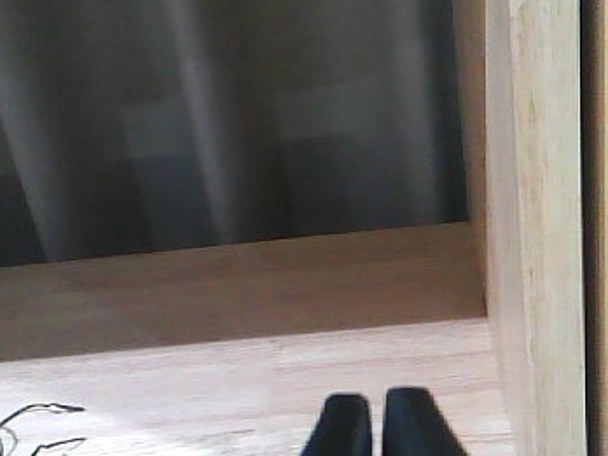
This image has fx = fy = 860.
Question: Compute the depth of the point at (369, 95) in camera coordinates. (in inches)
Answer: It's about 24.9 inches away.

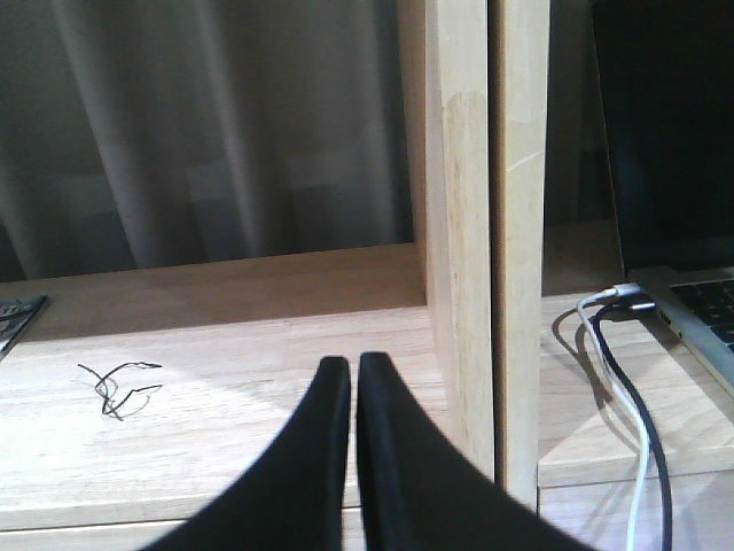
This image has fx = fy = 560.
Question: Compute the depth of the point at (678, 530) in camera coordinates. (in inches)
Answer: It's about 12.2 inches away.

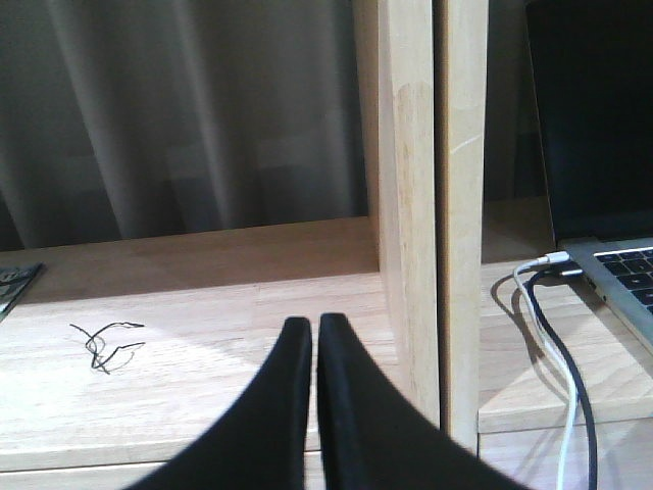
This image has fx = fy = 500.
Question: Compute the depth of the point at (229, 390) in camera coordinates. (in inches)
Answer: It's about 13.8 inches away.

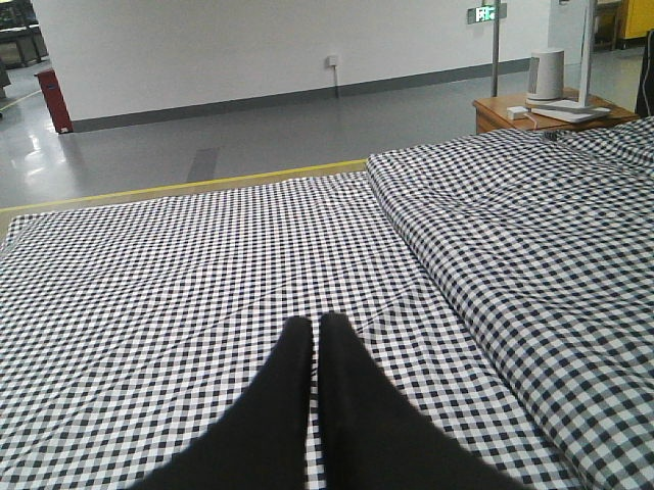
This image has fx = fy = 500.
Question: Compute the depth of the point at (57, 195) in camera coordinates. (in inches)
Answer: It's about 128.9 inches away.

